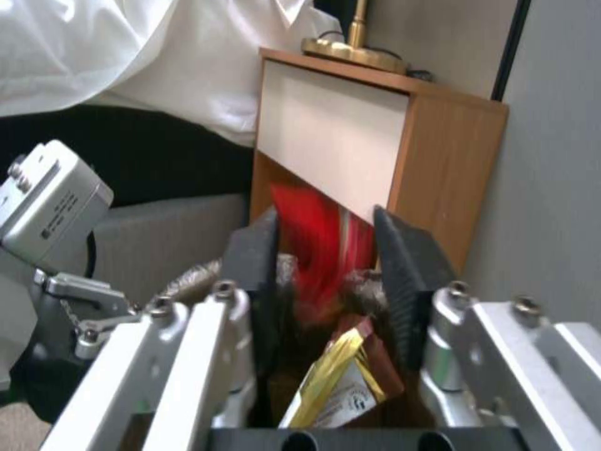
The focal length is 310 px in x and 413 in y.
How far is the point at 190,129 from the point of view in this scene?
0.623 m

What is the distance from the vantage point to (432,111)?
1.329 feet

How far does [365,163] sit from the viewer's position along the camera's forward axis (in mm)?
440

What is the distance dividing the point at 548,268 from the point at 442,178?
0.279m

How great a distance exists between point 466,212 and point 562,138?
7.02 inches

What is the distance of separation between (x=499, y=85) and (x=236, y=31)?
1.746 feet

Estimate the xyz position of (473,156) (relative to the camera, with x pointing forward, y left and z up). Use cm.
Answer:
(52.8, -30.1, 8.9)

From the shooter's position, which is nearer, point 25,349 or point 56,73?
point 25,349

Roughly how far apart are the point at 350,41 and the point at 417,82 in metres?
0.316

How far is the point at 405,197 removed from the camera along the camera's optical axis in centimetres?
42.9

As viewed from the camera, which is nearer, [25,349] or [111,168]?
[25,349]

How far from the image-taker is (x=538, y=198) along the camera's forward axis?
1.848 ft

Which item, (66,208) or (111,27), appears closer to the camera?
(66,208)

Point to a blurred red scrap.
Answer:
[310, 242]

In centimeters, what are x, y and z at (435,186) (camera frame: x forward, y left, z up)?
(47.3, -20.9, 4.5)

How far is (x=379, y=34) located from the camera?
0.801 meters

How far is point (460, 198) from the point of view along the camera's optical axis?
1.802 ft

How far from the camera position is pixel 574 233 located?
52.8cm
